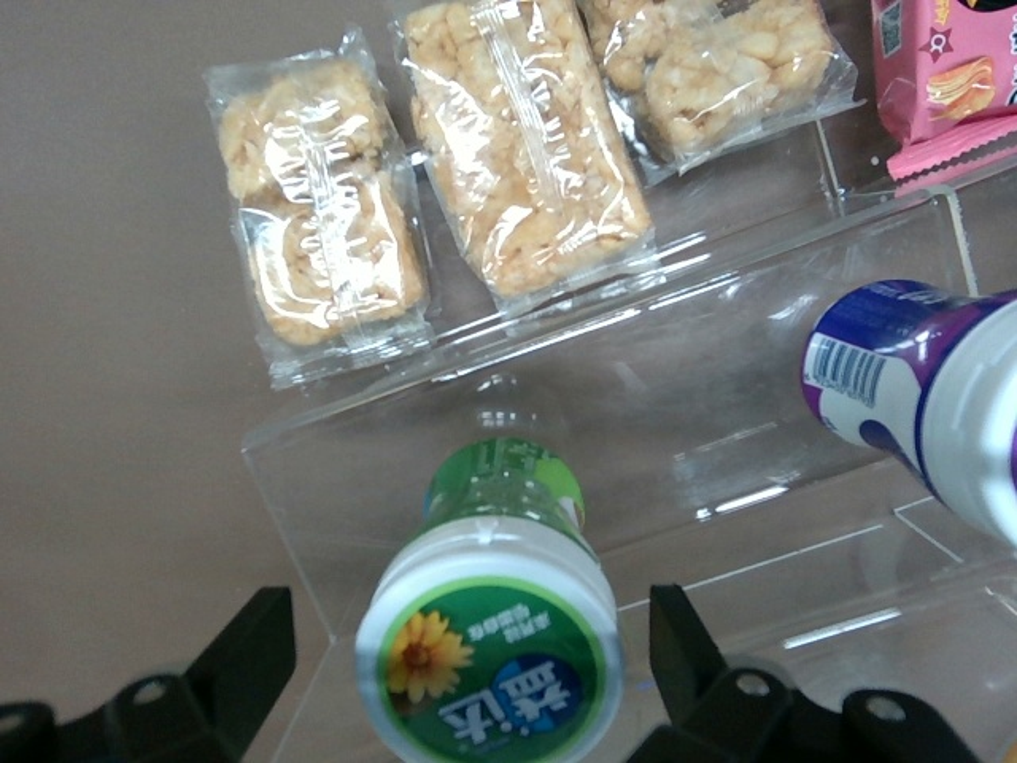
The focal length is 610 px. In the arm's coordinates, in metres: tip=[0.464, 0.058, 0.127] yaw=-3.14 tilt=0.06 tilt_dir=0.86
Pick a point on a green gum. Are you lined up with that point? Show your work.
Green gum: pixel (488, 631)
Where the gripper would land: (477, 592)
Error right in the picture ≈ 0.006 m
Error up in the picture ≈ 0.012 m, ignoring height (the point only appears below the landing spot because of the viewpoint)
Picture right, in the arm's axes = (cos(yaw), sin(yaw)) = (cos(-3.14), sin(-3.14)) = (-1.000, -0.002)
Picture up, in the arm's axes = (-sin(yaw), cos(yaw)) = (0.002, -1.000)
Move = error right · picture right + error up · picture up = 0.006 · (-1.000, -0.002) + 0.012 · (0.002, -1.000) = (-0.006, -0.012) m
Goal = tip + move = (0.464, 0.058) + (-0.006, -0.012) = (0.458, 0.046) m
Length of the move = √((-0.006)² + (-0.012)²) = 0.013 m
Lined up (within 0.02 m)? 0.013 < 0.02, so yes
